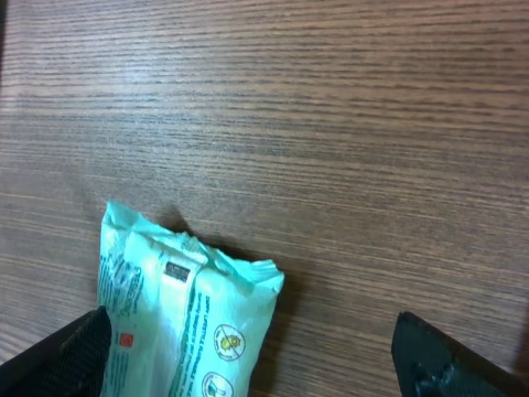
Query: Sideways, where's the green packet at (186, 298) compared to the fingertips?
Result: 0.023 m left.
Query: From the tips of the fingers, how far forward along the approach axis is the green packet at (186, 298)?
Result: 0.031 m more.
